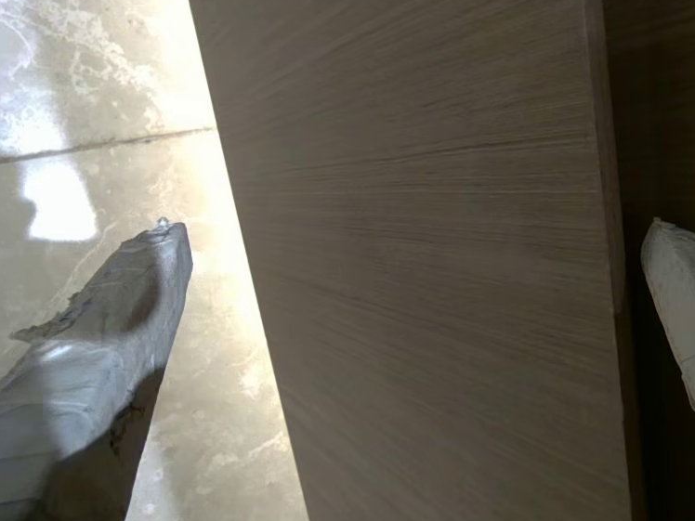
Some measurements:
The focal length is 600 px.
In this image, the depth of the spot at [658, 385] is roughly 12.5 cm.
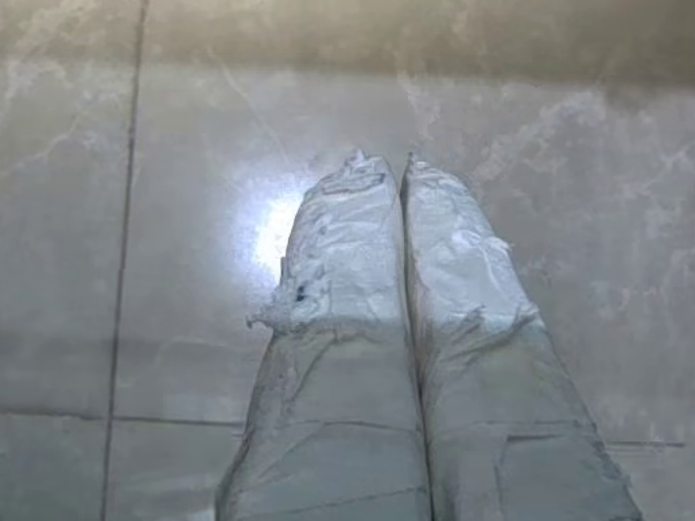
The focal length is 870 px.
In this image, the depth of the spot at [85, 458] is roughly 79.7 cm.
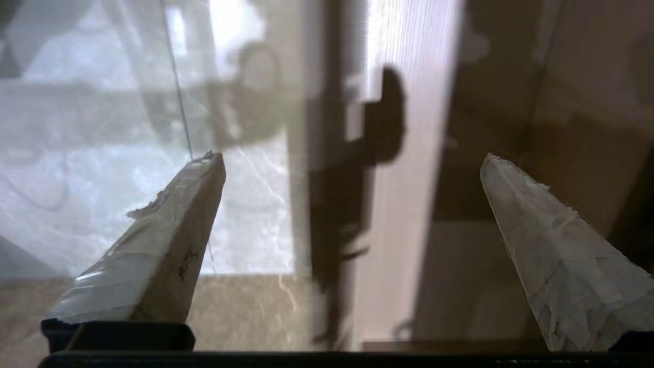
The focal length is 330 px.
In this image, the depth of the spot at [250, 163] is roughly 61.7 cm.
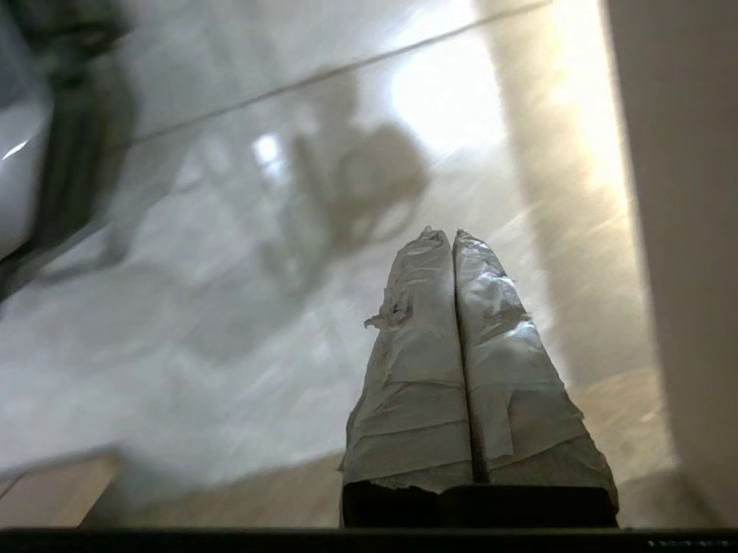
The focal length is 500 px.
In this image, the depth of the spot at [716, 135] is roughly 31.2 cm.
